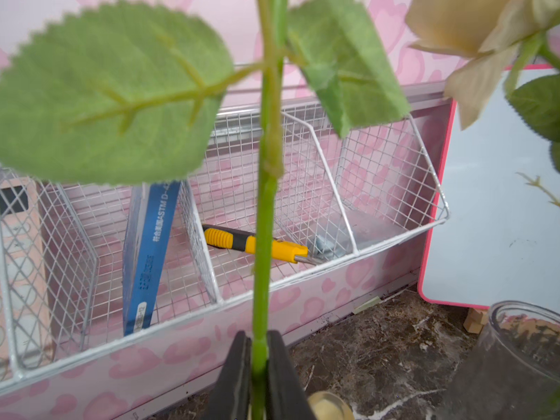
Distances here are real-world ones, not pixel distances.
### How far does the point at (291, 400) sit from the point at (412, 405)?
417mm

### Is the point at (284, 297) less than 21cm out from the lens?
nope

